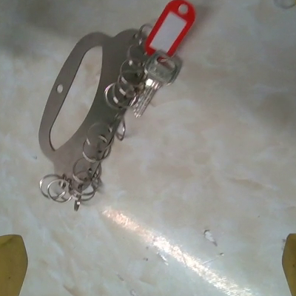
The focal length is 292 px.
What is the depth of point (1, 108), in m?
0.305
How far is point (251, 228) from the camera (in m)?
0.196
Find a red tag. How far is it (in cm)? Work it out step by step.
Position in the image: (169, 28)
Edge pixels: (158, 49), (187, 2)
Apparent span = √((187 − 158)² + (49 − 2)²) = 55 px
Real span ≈ 3.9 cm
Distance from the camera = focal length × real span ÷ apparent span = 292 × 3.9 ÷ 55 = 20.7 cm
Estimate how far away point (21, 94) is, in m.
0.294
